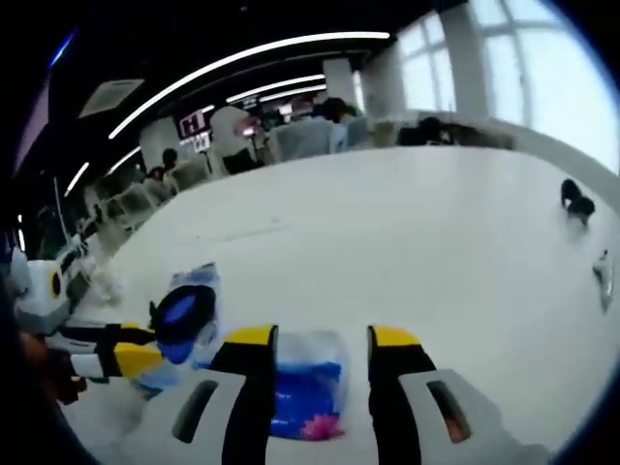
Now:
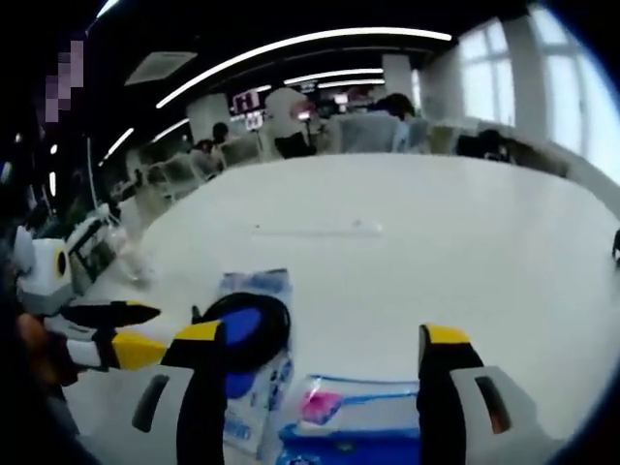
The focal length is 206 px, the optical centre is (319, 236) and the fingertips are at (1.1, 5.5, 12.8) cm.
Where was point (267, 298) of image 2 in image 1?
[201, 287]
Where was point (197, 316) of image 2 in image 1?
[152, 308]
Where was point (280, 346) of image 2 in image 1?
[206, 321]
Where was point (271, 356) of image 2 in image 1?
[199, 329]
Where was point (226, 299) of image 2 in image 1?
[172, 294]
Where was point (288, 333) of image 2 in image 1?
[214, 312]
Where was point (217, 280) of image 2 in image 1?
[169, 281]
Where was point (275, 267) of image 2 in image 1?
[207, 263]
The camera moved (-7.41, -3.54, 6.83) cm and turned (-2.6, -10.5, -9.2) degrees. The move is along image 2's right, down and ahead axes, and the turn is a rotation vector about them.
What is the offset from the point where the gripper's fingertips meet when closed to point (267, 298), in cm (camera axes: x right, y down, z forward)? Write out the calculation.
In image 1: (201, 287)
Lens distortion: large, but it mostly cancels out here
Corrected for the turn = (201, 287) rotated by (2.6, 10.5, 9.2) degrees = (242, 259)
Disparity in y = 259 - 298 = -39 px
Pixels from centre = 259 - 236 = 23 px
Depth = (focal length * move down - pixels from centre * move ahead) / disparity = (206 * (-3.54) - 23 * 6.83) / (-39) = (-729.24 - 157.09) / (-39) = -886.33 / (-39) = 22.7 cm
Right of the camera ≈ -6.1 cm
Down from the camera ≈ 7.3 cm
Offset = (right, down, depth) - fingertips = (-6.1, 7.3, 22.7) - (1.1, 5.5, 12.8) = (-7.2, 1.8, 9.9) cm
Between the fingers? no
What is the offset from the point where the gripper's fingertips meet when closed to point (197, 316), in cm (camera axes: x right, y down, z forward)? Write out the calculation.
In image 1: (152, 308)
Lens distortion: large, but it mostly cancels out here
Corrected for the turn = (152, 308) rotated by (2.6, 10.5, 9.2) degrees = (201, 269)
Disparity in y = 269 - 316 = -47 px
Pixels from centre = 269 - 236 = 33 px
Depth = (focal length * move down - pixels from centre * move ahead) / disparity = (206 * (-3.54) - 33 * 6.83) / (-47) = (-729.24 - 225.39) / (-47) = -954.63 / (-47) = 20.3 cm
Right of the camera ≈ -14.9 cm
Down from the camera ≈ 9.7 cm
Offset = (right, down, depth) - fingertips = (-14.9, 9.7, 20.3) - (1.1, 5.5, 12.8) = (-16.0, 4.2, 7.5) cm
Between the fingers? no
